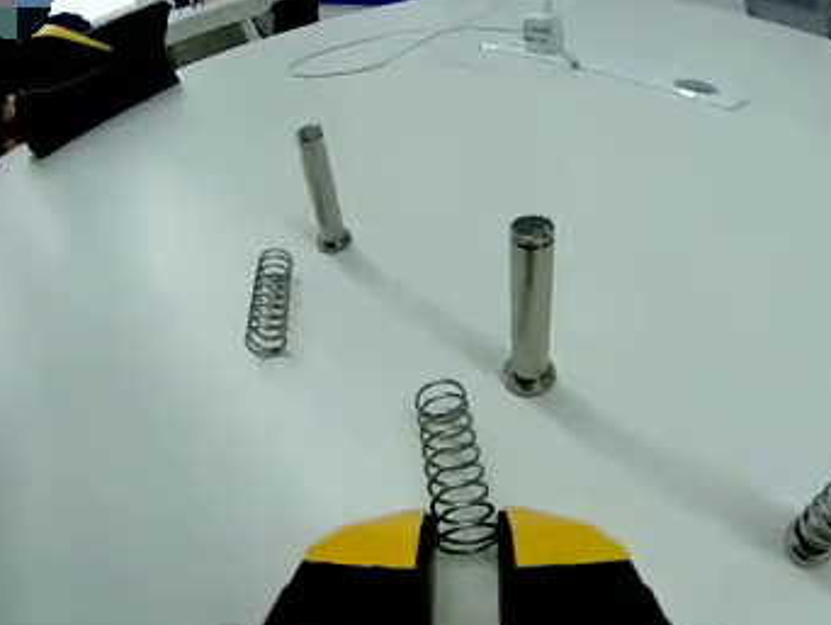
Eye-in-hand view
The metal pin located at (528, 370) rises 58 millimeters from the tabletop.
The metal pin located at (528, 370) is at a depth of 155 millimeters.
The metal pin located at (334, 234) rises 57 millimeters from the tabletop.
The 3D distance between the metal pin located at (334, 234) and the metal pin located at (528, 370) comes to 117 millimeters.
